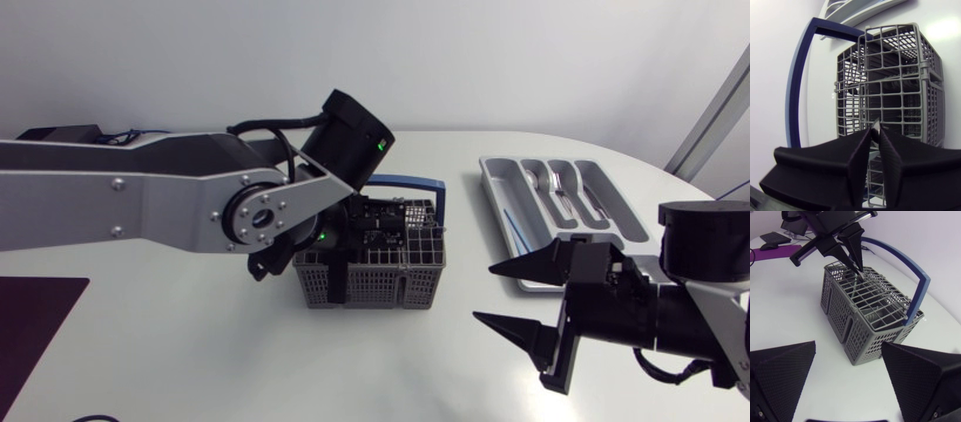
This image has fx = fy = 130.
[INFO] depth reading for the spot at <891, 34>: 5.4 inches
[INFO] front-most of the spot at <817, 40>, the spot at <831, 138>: the spot at <831, 138>
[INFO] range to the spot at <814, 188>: 1.4 inches
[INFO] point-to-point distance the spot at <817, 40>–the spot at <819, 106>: 13.3 inches
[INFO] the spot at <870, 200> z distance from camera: 12.9 inches
